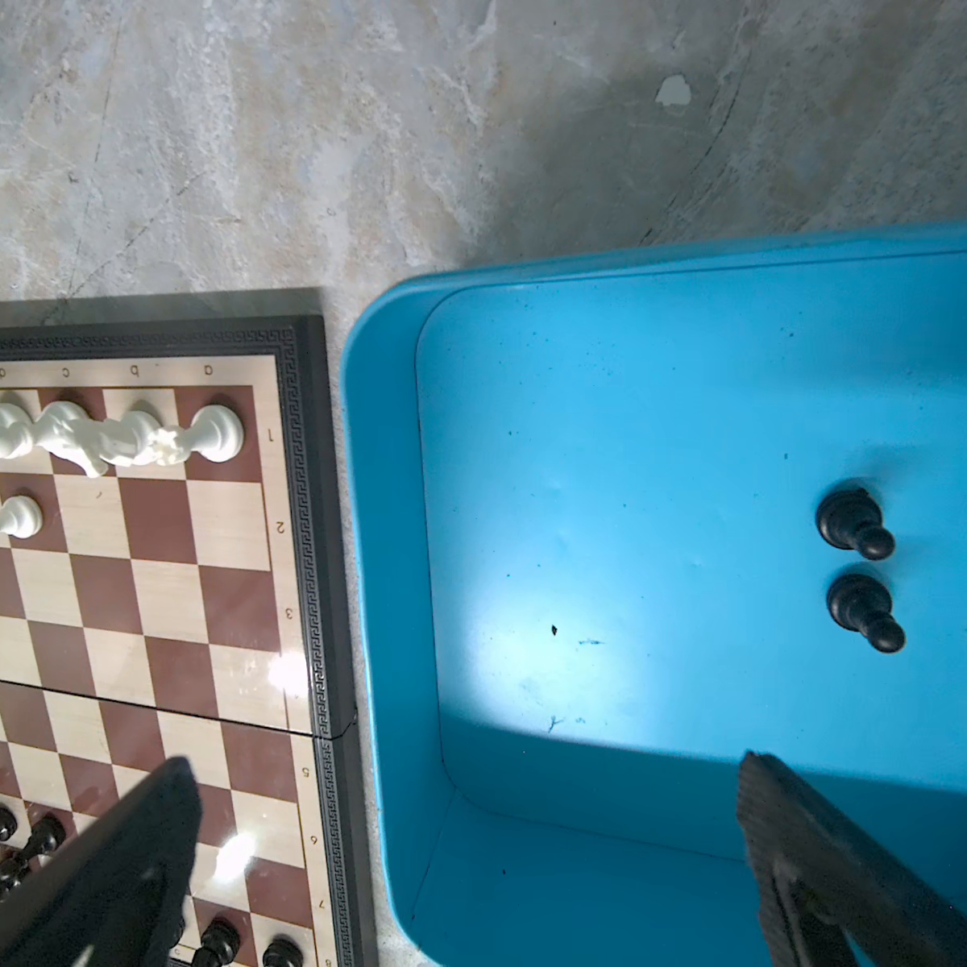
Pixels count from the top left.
Would an arrow drawn from the gripper pointing away from the black pawn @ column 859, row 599 aim to the right or left?
left
If a printed copy of the photo were rotated by 180 degrees twice, where would the board @ column 113, row 642 be, right or left?
left
